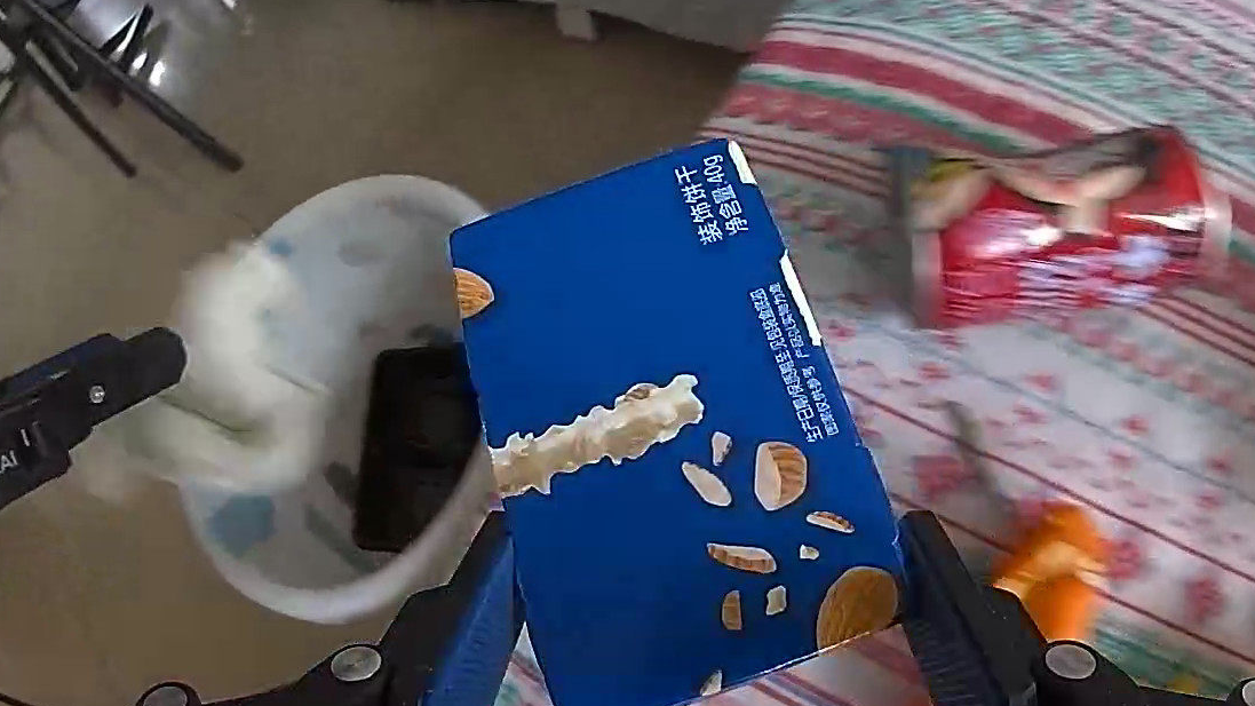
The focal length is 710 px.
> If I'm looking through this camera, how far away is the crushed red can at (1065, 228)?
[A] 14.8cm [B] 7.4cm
[A]
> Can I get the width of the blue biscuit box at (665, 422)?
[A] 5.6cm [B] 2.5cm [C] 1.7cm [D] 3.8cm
[A]
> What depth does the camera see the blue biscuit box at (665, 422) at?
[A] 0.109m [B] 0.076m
[A]
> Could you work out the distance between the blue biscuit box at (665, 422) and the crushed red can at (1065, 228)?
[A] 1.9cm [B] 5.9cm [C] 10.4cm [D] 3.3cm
[C]
